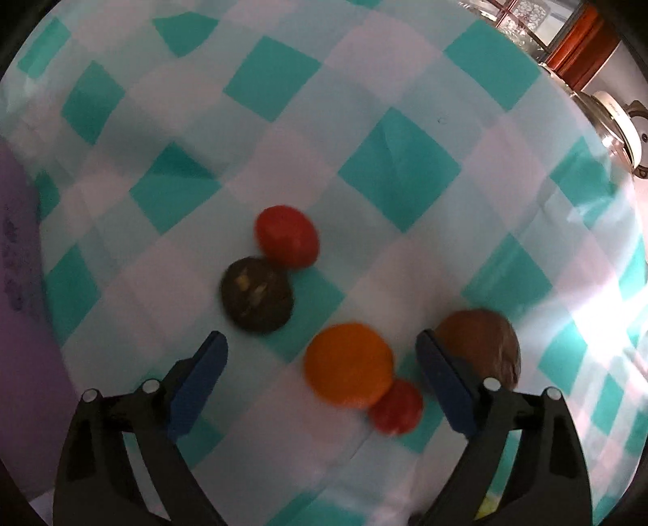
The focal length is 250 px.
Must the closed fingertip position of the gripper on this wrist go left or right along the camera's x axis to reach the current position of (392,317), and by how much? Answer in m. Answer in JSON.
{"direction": "right", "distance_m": 0.043}

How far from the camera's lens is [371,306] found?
147 millimetres

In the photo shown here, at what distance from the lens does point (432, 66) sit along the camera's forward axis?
0.347ft

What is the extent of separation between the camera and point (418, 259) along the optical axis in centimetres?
14.9

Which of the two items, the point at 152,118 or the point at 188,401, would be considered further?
the point at 152,118

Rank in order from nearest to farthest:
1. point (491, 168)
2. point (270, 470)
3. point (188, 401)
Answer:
point (188, 401)
point (270, 470)
point (491, 168)

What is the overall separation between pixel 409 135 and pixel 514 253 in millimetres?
106

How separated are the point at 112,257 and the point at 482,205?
0.773 ft

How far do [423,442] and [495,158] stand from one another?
18.8cm

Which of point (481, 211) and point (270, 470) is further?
point (481, 211)

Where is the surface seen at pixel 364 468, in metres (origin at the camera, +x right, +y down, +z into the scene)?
(0.025, 0.120, 0.112)

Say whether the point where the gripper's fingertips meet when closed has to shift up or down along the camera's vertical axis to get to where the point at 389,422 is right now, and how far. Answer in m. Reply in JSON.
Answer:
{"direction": "down", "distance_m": 0.047}

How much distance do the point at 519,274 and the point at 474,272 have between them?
0.039 m

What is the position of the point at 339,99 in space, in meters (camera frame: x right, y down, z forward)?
(0.010, -0.104, 0.131)

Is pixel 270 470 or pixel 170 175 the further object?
pixel 170 175

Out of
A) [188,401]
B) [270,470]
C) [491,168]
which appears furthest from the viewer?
[491,168]

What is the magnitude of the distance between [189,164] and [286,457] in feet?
0.633

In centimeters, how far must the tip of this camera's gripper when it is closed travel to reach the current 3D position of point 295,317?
1.7

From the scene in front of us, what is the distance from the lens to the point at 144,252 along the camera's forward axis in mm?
124

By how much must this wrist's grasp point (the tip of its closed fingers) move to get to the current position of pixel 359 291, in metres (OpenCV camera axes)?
(0.022, -0.020, 0.018)

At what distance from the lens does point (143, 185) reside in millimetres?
135

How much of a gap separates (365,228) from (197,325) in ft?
0.369

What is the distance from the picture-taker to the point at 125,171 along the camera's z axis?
13.0 cm

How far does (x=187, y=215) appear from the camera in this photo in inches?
5.43

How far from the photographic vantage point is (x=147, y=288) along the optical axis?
11.8 centimetres

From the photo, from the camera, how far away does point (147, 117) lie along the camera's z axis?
0.395 feet

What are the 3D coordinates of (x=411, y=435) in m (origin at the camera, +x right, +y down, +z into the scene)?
(0.056, 0.107, 0.125)
